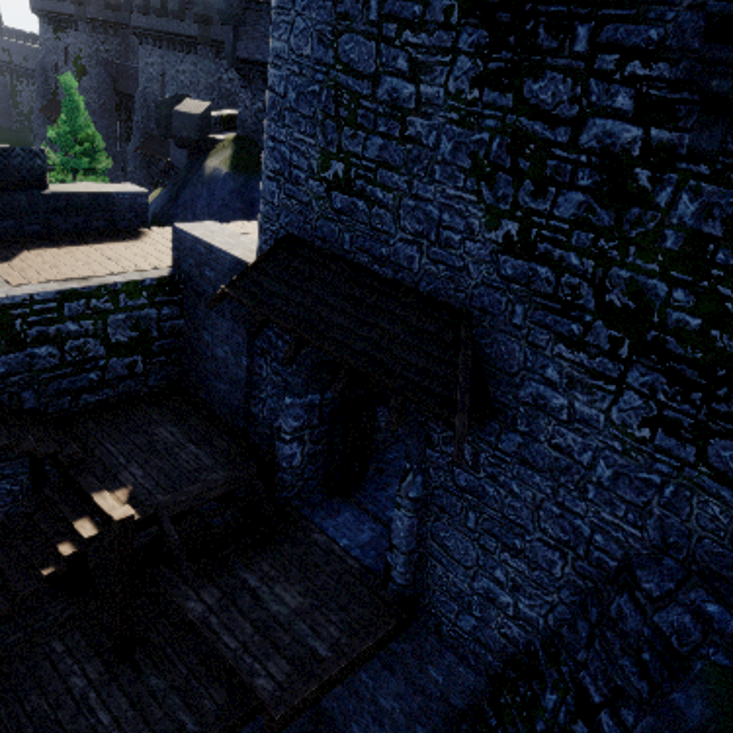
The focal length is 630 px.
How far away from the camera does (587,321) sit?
7696 mm

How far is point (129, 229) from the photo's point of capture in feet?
55.4

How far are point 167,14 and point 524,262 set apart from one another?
47.7 m

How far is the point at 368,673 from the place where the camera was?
12.8 metres

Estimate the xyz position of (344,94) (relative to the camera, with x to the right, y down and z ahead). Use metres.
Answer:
(-0.31, -4.36, 9.81)

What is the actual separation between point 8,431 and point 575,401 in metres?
10.0

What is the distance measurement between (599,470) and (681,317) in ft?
7.75

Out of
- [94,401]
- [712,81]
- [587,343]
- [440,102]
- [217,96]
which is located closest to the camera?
[712,81]

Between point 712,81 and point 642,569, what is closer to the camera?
point 712,81

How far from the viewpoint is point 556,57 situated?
715 centimetres

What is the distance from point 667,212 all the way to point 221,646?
900cm

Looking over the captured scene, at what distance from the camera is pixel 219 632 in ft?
34.7

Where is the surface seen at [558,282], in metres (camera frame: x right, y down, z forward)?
(2.52, -1.11, 7.86)

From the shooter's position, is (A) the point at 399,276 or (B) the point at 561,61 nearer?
(B) the point at 561,61

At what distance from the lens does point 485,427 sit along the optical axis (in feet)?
30.6

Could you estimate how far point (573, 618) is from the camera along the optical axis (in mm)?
8893

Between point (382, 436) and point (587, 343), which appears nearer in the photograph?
point (587, 343)

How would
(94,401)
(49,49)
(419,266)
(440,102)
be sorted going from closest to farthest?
(440,102) < (419,266) < (94,401) < (49,49)

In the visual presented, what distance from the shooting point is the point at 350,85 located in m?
9.67

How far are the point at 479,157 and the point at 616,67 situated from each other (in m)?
2.14

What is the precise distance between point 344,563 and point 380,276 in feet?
18.2

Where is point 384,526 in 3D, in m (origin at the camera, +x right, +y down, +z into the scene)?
(0.44, 3.24, 13.14)

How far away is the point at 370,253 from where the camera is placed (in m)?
10.2
